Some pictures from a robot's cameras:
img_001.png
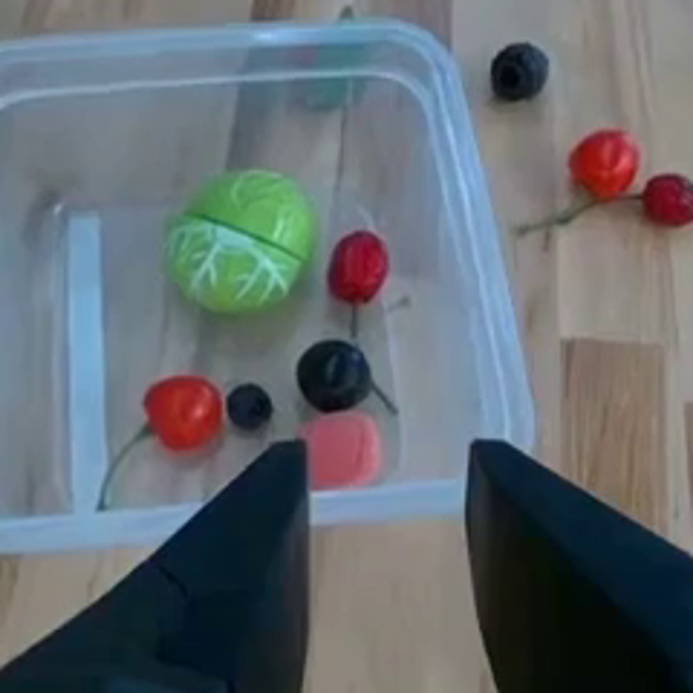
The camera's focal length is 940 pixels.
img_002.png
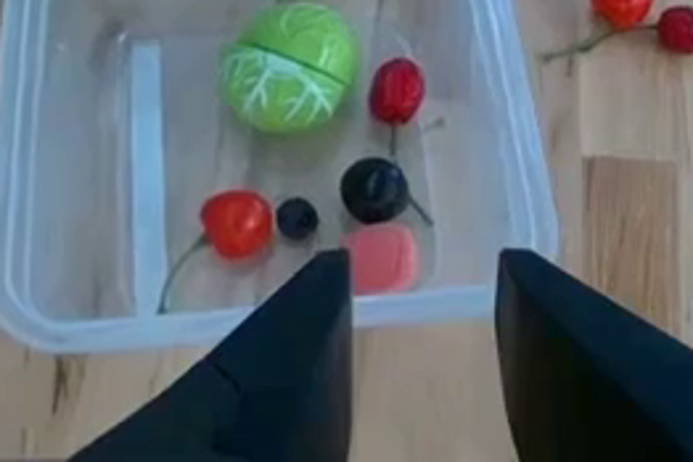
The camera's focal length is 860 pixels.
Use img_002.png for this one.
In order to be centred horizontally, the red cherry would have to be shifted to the left.
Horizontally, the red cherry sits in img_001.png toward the right.
